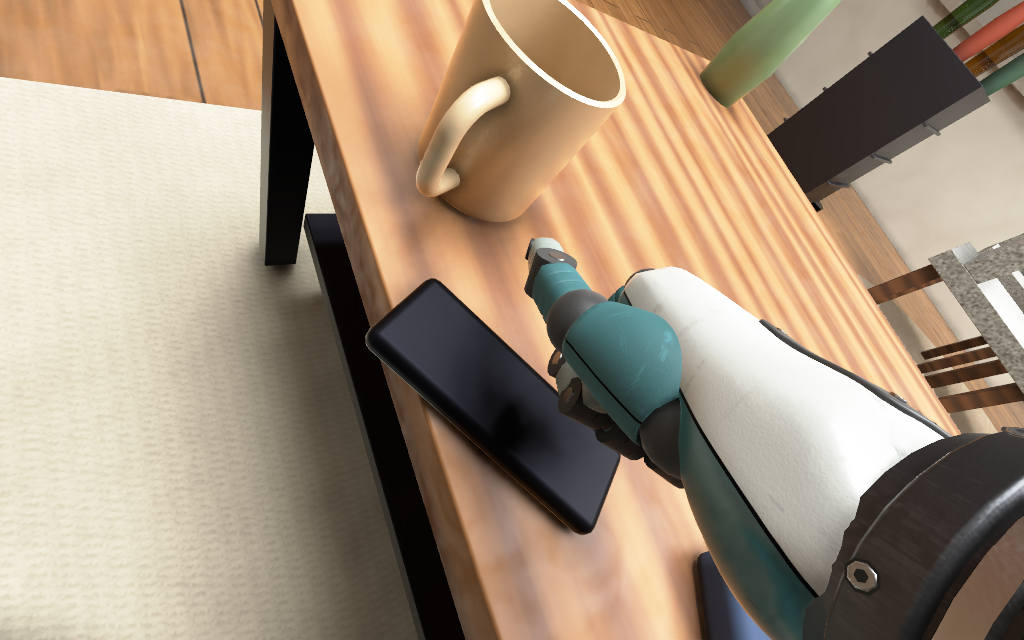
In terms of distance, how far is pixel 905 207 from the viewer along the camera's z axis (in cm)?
281.1

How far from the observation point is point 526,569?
17.6 centimetres

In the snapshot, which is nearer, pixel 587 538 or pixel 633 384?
pixel 633 384

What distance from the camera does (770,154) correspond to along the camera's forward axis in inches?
24.60

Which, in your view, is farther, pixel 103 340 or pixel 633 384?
pixel 103 340

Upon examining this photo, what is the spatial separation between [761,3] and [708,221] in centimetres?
504.4

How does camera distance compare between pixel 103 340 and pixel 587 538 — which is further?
pixel 103 340

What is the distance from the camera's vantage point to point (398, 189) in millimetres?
227

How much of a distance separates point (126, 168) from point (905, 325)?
124.25 inches

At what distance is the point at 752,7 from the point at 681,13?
2.034 m

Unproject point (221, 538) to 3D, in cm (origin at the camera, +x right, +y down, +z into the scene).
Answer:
(-34.0, 25.6, 46.9)

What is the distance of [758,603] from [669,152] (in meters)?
0.454

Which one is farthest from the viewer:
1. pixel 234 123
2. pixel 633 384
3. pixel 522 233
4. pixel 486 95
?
pixel 234 123

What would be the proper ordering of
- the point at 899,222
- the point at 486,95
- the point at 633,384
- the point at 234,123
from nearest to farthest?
the point at 633,384 → the point at 486,95 → the point at 234,123 → the point at 899,222

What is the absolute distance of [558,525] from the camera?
0.631 feet

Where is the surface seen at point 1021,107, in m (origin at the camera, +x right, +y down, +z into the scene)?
(3.003, -1.253, 2.362)

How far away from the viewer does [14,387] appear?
436 millimetres

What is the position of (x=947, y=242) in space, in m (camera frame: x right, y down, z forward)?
(2.912, -0.518, 2.680)

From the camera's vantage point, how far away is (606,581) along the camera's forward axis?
0.632 feet

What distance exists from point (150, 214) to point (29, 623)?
0.481m

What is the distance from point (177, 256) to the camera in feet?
1.857

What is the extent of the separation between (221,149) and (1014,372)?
1.848 meters

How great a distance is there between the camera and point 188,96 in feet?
2.251
